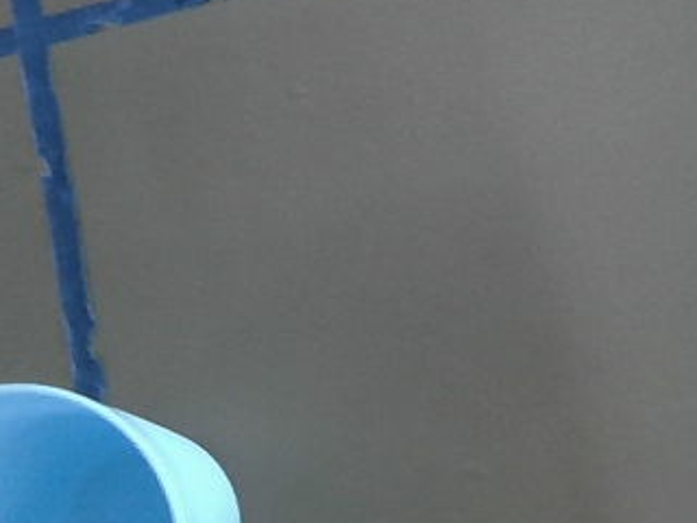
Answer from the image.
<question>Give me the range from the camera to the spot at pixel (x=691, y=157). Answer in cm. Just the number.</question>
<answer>29.1</answer>
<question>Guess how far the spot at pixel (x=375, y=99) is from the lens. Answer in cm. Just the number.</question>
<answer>31.0</answer>
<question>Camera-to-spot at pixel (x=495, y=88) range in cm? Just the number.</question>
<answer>30.4</answer>
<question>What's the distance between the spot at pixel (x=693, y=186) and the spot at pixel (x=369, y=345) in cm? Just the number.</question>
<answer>10.7</answer>
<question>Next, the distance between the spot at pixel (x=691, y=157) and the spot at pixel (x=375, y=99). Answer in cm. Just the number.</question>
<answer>9.7</answer>
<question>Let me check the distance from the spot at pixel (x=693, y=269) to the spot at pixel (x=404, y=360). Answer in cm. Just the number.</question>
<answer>8.9</answer>
